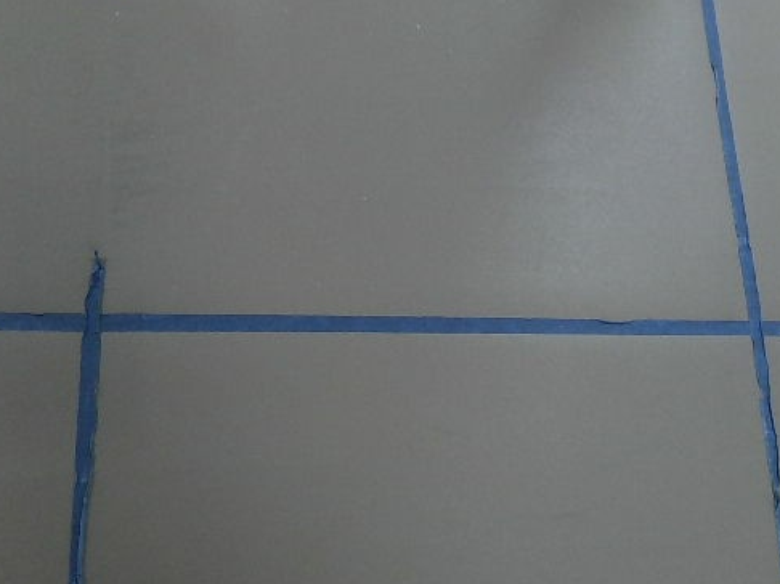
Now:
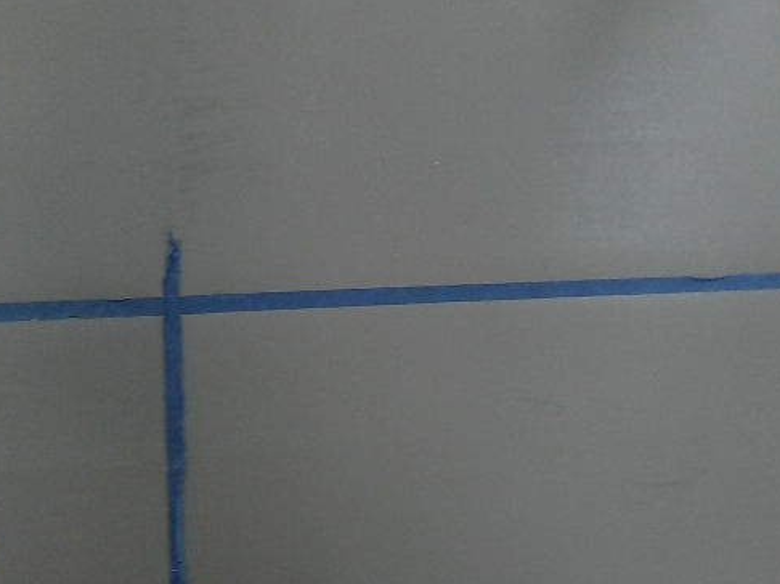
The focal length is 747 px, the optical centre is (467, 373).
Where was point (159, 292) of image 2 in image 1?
[81, 309]
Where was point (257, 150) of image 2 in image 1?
[187, 174]
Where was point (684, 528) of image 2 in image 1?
[578, 559]
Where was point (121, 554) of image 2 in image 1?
[24, 564]
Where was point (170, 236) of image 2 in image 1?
[96, 255]
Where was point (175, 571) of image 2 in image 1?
[78, 583]
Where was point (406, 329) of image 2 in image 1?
[323, 356]
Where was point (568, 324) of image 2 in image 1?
[480, 360]
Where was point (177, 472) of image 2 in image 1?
[86, 485]
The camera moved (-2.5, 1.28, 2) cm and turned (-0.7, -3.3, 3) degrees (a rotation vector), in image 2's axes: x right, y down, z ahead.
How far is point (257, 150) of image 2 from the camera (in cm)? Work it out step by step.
Match in image 1: (187, 174)
Lens distortion: small
With the camera's turn undone = (187, 174) rotated by (0.7, 3.3, -3) degrees = (224, 182)
Disparity in x = 224 - 257 = -33 px
Pixels from centre = 224 - 467 = -243 px
Depth = (focal length * move right - pixels from centre * move ahead) / disparity = (747 * (-2.5) - (-243) * 2) / (-33) = (-1867.5 - (-486)) / (-33) = -1381.5 / (-33) = 41.9 cm
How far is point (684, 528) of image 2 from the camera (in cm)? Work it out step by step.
Match in image 1: (578, 559)
Lens distortion: small
With the camera's turn undone = (578, 559) rotated by (0.7, 3.3, -3) degrees = (631, 544)
Disparity in x = 631 - 684 = -53 px
Pixels from centre = 631 - 467 = 164 px
Depth = (focal length * move right - pixels from centre * move ahead) / disparity = (747 * (-2.5) - 164 * 2) / (-53) = (-1867.5 - 328) / (-53) = -2195.5 / (-53) = 41.4 cm
